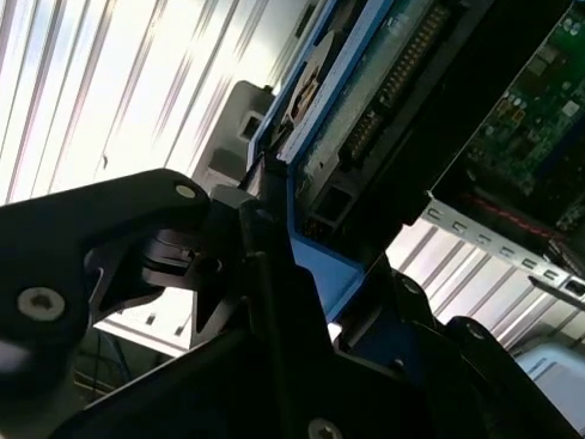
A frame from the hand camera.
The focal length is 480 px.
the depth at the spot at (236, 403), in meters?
Roughly 0.072 m
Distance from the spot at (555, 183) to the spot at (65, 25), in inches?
Roughly 19.0 in
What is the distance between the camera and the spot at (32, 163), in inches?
Roughly 19.5 in
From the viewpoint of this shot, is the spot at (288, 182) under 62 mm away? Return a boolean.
False
